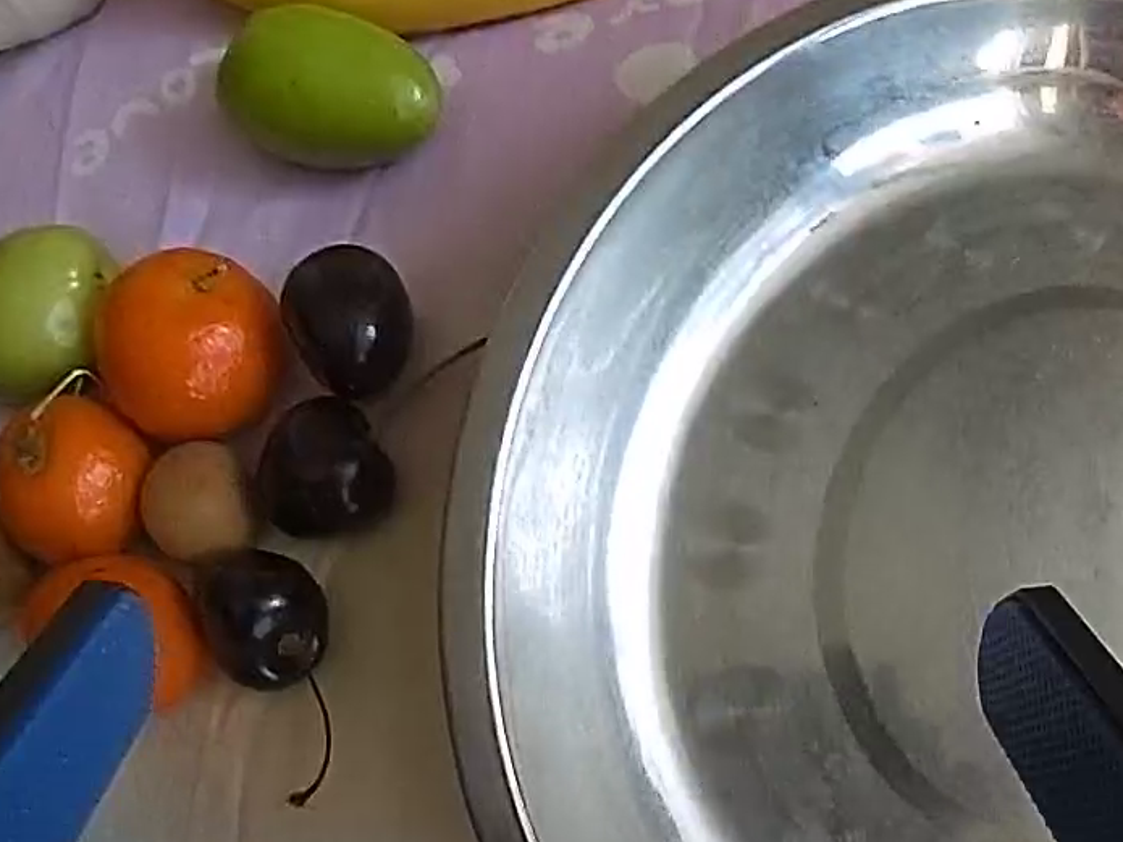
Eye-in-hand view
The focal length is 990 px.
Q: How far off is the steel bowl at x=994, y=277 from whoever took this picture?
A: 8 inches
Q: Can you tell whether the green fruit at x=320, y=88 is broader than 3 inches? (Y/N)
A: N
